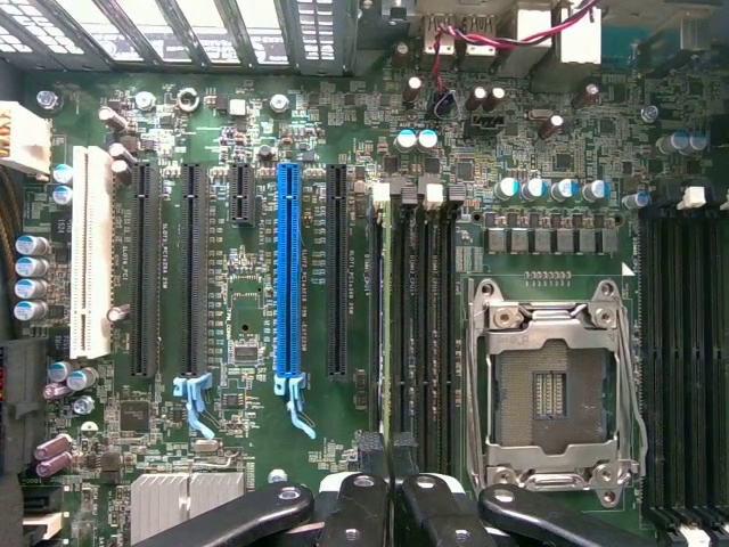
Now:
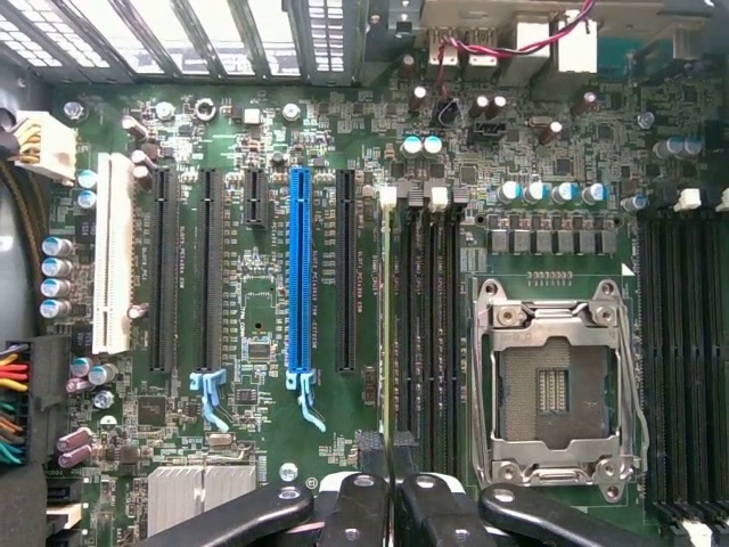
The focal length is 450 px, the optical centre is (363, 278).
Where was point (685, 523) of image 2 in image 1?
[683, 529]
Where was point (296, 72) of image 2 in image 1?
[284, 60]
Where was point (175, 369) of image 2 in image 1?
[159, 373]
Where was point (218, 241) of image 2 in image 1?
[202, 239]
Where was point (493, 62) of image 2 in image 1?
[492, 51]
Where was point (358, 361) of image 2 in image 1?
[349, 365]
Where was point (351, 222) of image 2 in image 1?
[342, 220]
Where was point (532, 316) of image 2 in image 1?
[529, 317]
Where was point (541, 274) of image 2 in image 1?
[539, 274]
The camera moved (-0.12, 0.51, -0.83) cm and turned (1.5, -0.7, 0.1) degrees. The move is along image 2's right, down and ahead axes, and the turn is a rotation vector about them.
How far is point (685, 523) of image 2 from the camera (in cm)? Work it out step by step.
Match in image 1: (683, 529)
Lens distortion: small
With the camera's turn undone = (683, 529) rotated by (-1.5, 0.7, -0.1) degrees = (697, 546)
Disparity in y = 546 - 523 = 23 px
Pixels from centre = 546 - 278 = 268 px
Depth = (focal length · move down - pixels from centre · move ahead) / disparity = (450 · 0.51 - 268 · (-0.83)) / 23 = (229.5 - (-222.44)) / 23 = 451.94 / 23 = 19.6 cm
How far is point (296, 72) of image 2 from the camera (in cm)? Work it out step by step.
Match in image 1: (284, 60)
Lens distortion: small
With the camera's turn undone = (284, 60) rotated by (-1.5, 0.7, -0.1) degrees = (290, 75)
Disparity in x = 290 - 296 = -6 px, too small to triangulate
Estimated depth ≈ 20.0 cm
